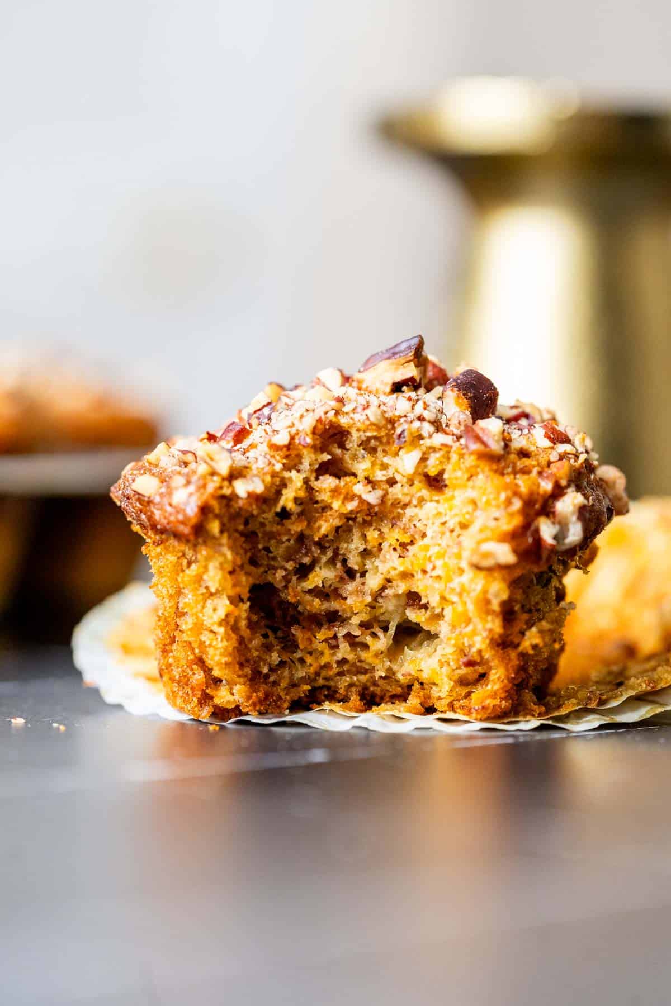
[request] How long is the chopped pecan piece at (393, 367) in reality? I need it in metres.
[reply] It measures roughly 0.011 m.
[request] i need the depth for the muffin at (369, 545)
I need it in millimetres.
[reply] About 245 mm.
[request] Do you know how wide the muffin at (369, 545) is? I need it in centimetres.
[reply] It's about 6.7 cm across.
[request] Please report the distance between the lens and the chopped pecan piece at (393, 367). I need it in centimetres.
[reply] Depth: 24.8 cm.
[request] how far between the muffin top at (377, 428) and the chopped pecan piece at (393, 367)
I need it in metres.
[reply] Roughly 0.013 m in a straight line.
